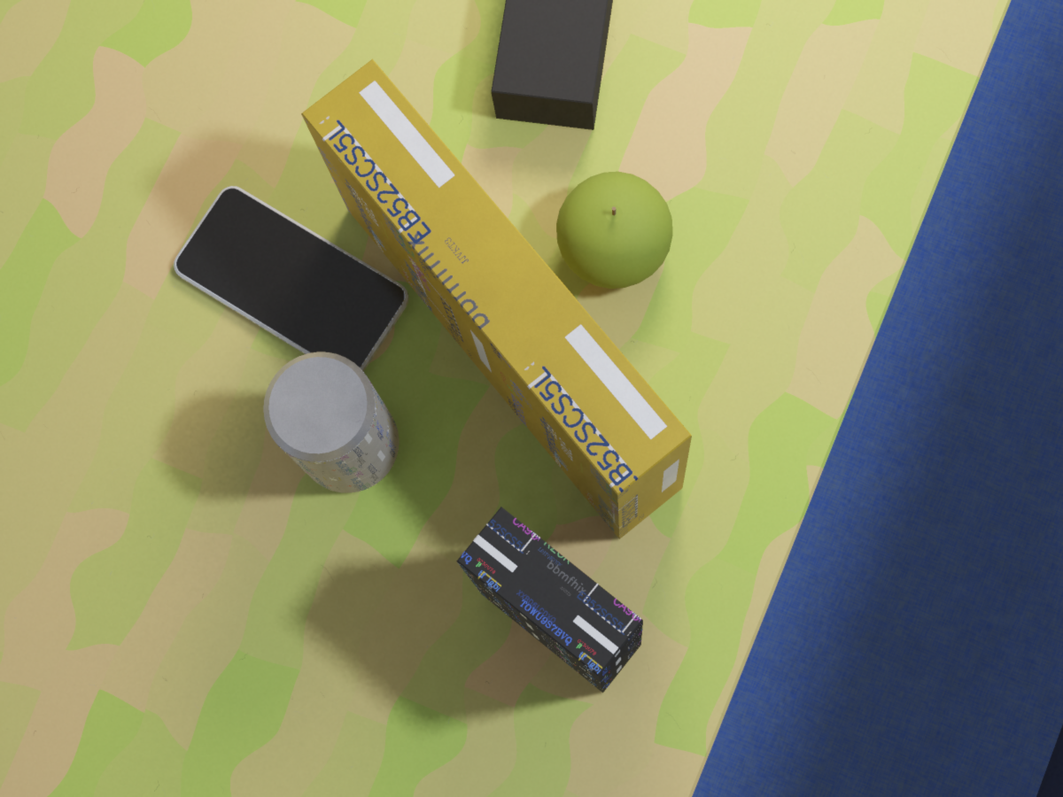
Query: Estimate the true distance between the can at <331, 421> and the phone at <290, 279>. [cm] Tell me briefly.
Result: Approximately 17 centimetres.
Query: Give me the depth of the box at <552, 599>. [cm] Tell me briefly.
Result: Somewhere near 97 centimetres.
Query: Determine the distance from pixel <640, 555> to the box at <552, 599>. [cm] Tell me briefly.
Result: About 19 centimetres.
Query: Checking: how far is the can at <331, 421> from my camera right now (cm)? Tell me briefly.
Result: 105 centimetres, roughly.
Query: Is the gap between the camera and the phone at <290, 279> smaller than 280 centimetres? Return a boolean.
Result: True
